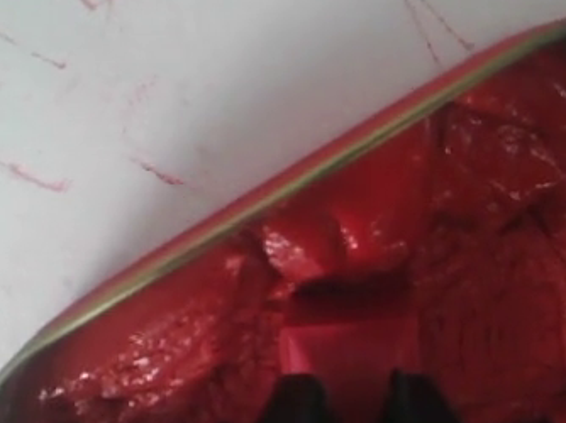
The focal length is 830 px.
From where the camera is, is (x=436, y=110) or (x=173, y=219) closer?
(x=436, y=110)

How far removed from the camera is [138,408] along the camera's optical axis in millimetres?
140

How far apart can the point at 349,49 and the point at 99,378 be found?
0.067 metres

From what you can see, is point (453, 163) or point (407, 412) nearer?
point (407, 412)

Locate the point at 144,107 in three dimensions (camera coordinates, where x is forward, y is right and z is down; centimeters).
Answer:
(14.4, -2.3, -1.8)

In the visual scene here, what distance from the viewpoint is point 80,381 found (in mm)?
136

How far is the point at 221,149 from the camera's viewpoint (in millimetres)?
145

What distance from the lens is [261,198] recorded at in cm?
12.8

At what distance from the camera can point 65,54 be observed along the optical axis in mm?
143

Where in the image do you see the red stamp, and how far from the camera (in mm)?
(349,347), 114 mm

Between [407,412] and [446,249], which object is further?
[446,249]

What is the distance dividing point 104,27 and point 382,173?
0.053 m

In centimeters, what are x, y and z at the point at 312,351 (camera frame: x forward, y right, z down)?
(11.5, 0.4, 1.9)

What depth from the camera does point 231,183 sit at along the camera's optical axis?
14.6 centimetres

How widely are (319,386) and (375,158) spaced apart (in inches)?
1.47

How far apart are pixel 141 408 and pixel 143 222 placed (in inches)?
1.25

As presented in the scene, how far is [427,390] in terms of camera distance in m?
0.108

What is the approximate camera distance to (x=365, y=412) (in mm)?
112
